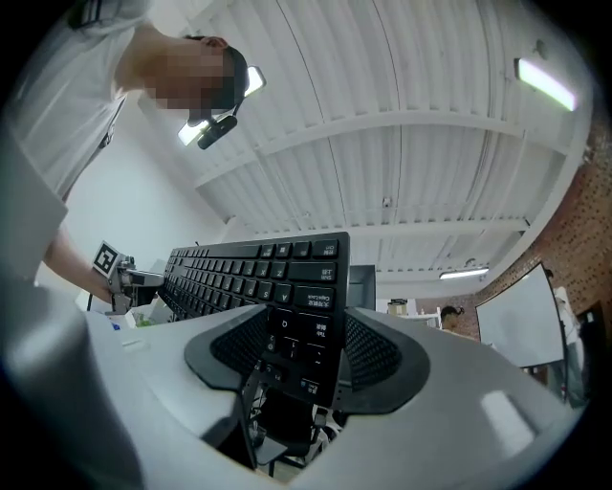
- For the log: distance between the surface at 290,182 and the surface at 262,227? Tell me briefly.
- Going straight from the surface at 290,182 to the surface at 262,227 covers 1.234 m.
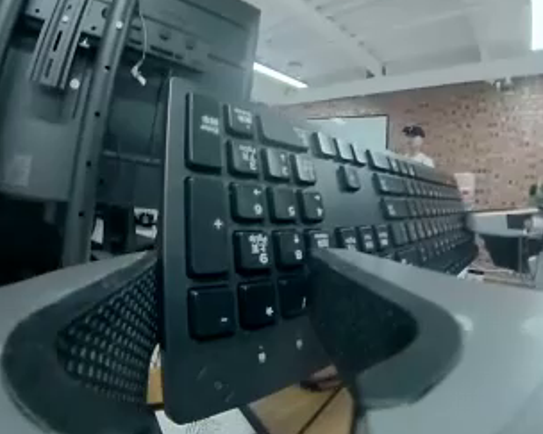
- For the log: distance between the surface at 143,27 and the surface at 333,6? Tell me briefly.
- Going straight from the surface at 143,27 to the surface at 333,6 covers 2.643 m.
